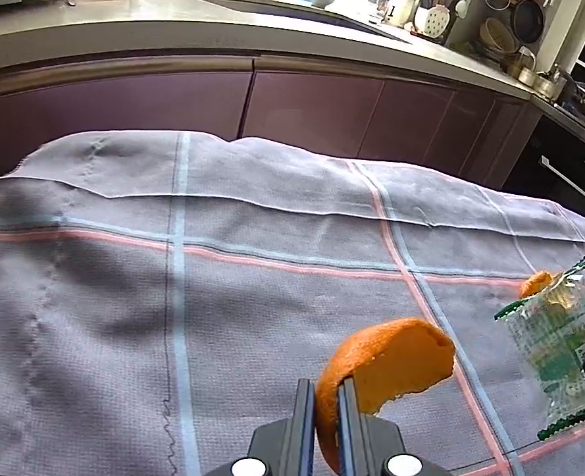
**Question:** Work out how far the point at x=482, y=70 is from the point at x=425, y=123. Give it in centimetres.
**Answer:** About 45.5 centimetres.

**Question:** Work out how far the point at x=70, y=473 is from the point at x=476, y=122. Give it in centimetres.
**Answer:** About 142.1 centimetres.

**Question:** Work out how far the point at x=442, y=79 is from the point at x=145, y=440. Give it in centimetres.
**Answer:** About 103.9 centimetres.

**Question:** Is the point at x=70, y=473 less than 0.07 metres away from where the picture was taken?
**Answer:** nope

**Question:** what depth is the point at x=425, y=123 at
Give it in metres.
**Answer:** About 1.028 metres.

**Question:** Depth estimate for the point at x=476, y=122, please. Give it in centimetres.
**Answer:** Approximately 124.8 centimetres.

